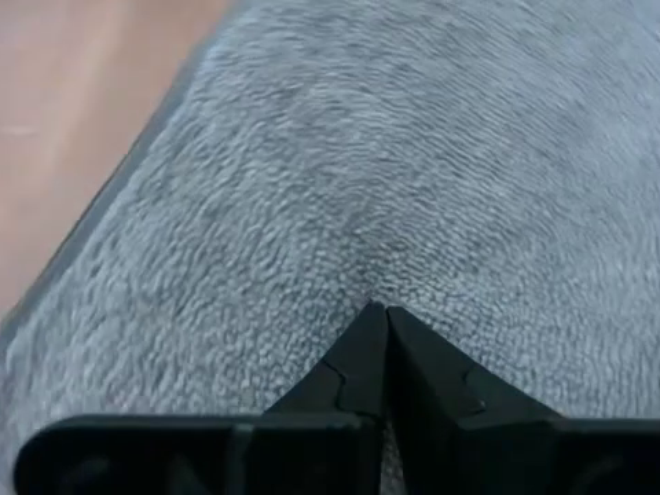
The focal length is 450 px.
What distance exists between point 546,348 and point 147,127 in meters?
0.108

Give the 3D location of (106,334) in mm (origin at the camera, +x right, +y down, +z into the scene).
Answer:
(-47, 18, 95)

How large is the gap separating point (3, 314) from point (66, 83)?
0.055 m

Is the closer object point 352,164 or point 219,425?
point 219,425

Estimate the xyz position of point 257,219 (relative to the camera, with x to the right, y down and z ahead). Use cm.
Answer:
(-1.7, -0.7, 10.4)

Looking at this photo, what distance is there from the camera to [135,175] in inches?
4.01

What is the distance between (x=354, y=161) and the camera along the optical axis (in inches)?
4.32

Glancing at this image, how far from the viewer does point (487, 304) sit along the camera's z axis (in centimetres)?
10.6

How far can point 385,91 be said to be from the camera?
0.378ft

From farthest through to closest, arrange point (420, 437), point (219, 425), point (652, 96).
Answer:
point (652, 96) → point (420, 437) → point (219, 425)

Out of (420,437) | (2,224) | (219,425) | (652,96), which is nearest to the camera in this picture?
(219,425)

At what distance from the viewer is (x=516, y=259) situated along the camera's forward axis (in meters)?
0.109

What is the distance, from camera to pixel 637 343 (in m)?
0.107

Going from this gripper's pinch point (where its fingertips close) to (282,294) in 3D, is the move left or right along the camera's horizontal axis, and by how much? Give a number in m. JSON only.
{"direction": "left", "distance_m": 0.026}

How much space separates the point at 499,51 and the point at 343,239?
72mm

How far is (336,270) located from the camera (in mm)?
105

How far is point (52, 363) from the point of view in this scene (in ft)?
0.302

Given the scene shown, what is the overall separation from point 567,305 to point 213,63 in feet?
0.347

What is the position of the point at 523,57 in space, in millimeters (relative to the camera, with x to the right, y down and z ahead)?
(55, -54, 124)

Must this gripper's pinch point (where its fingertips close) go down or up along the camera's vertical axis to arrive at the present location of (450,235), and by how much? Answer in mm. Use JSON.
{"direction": "up", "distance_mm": 23}

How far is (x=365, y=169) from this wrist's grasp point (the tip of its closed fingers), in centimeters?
4.0

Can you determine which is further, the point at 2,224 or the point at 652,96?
the point at 652,96

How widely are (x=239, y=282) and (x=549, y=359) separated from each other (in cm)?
7.5

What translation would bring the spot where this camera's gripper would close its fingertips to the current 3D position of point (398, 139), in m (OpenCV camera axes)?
(0.002, -0.047, 0.004)

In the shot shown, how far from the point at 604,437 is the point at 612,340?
8.8 cm

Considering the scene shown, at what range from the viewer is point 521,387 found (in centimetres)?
10.1
